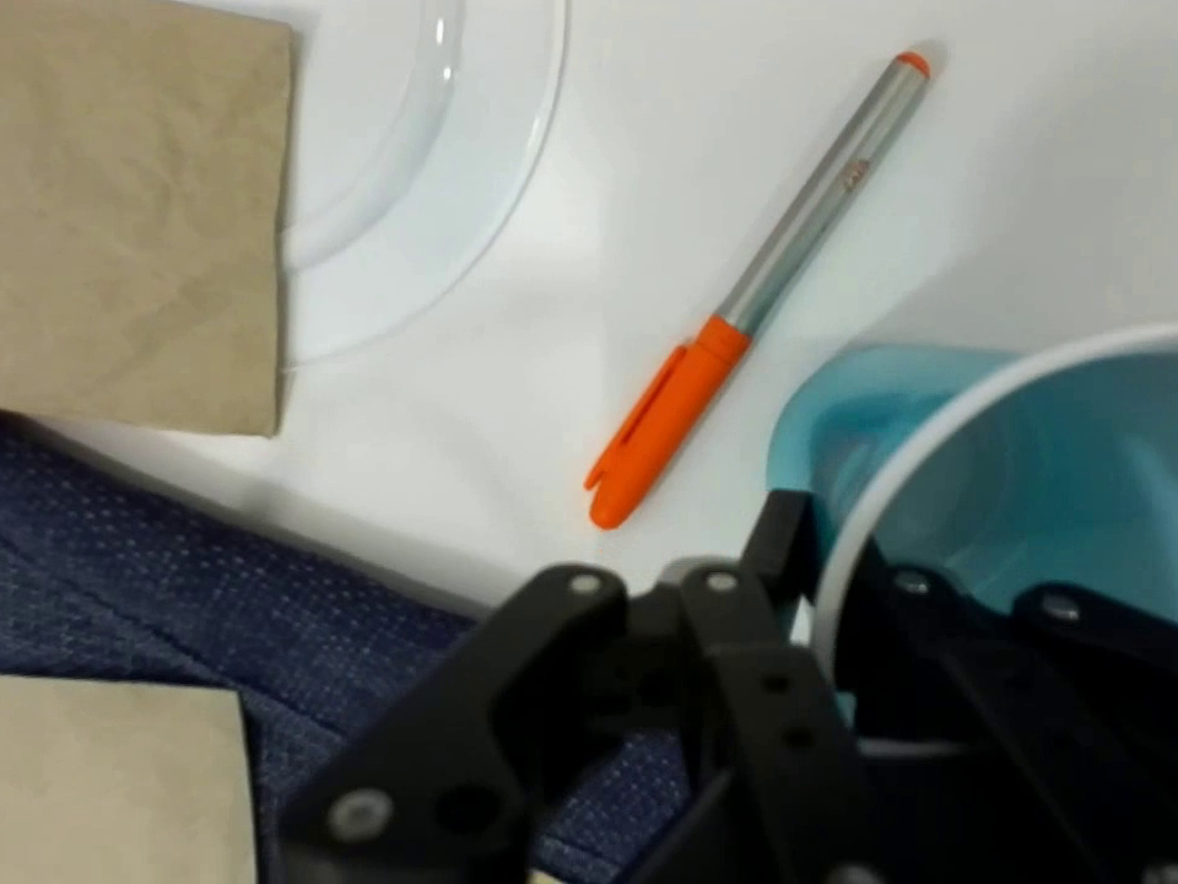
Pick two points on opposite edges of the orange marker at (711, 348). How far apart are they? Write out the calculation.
True size ≈ 13.9 cm
Edge pixels: (593, 519), (915, 54)
Size in pixels = √((915 - 593)² + (519 - 54)²) = 566 px
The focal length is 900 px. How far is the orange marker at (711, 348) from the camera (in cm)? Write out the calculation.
Distance = focal length · true size / size in pixels = 900 · 13.9 / 566 = 22.1 cm
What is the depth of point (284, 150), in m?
0.221
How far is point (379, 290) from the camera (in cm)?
23.4
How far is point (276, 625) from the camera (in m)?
0.242
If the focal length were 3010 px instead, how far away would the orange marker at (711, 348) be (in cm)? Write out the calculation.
Distance = focal length · true size / size in pixels = 3010 · 13.9 / 566 = 73.9 cm
